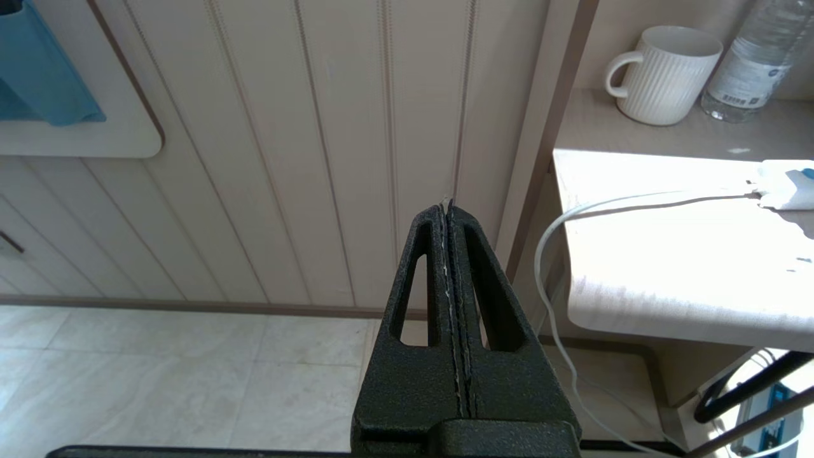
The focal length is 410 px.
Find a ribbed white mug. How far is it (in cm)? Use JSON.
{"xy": [674, 58], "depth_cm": 48.2}
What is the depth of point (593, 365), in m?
1.11
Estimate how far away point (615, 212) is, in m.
0.44
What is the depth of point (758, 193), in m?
0.46
